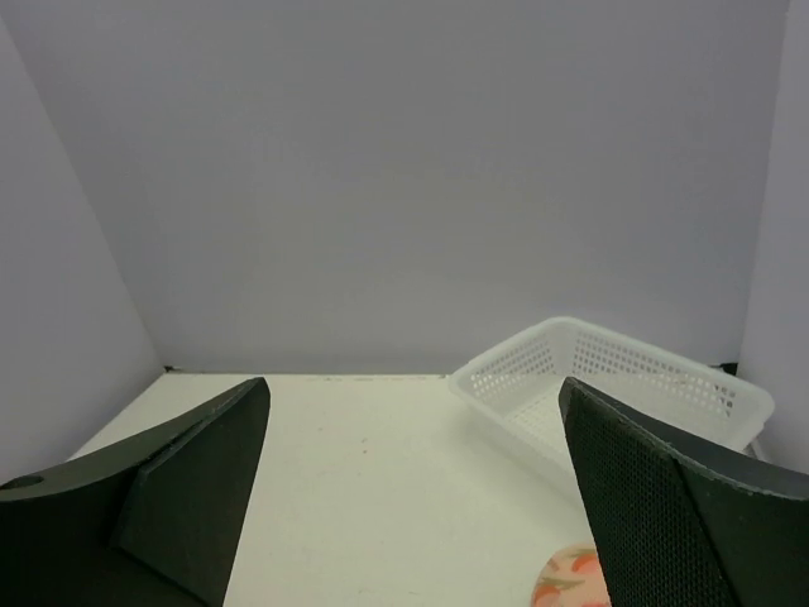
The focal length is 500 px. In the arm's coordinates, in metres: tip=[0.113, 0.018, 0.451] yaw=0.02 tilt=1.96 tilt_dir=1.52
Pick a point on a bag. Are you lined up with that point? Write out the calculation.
Bag: pixel (564, 587)
Spot straight below the gripper: below the picture
Offset right in the picture ≈ 0.078 m
Offset up in the picture ≈ 0.179 m
Picture right, in the arm's axes = (cos(yaw), sin(yaw)) = (cos(0.02), sin(0.02)) = (1.000, 0.020)
Picture up, in the arm's axes = (-sin(yaw), cos(yaw)) = (-0.020, 1.000)
Move = offset right · picture right + offset up · picture up = 0.078 · (1.000, 0.020) + 0.179 · (-0.020, 1.000) = (0.074, 0.181) m
Goal = tip + move = (0.113, 0.018) + (0.074, 0.181) = (0.187, 0.199) m
Distance to move = √(0.074² + 0.181²) = 0.196 m
Lined up (within 0.02 m)? 0.196 ≥ 0.02, so no
